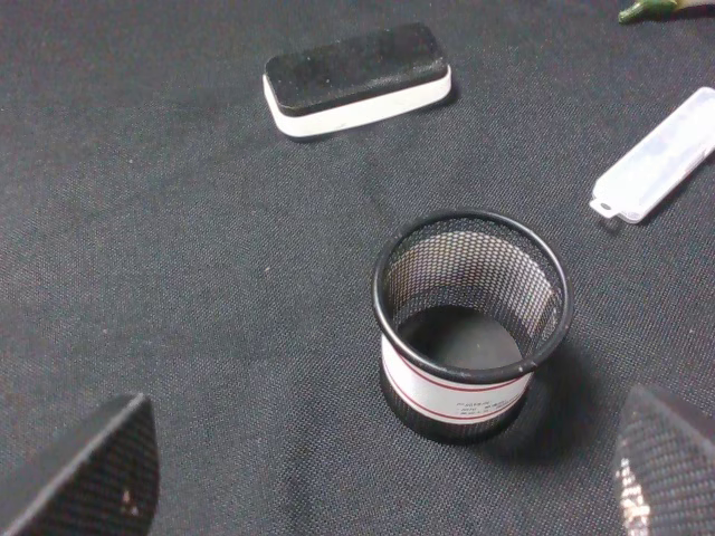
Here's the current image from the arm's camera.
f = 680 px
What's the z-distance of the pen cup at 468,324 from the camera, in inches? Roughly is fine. Approximately 15 in.
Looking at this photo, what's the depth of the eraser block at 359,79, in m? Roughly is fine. The depth is 0.46 m.
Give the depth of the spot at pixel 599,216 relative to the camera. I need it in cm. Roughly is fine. About 42 cm from the camera.
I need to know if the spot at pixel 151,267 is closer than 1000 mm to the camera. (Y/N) Y
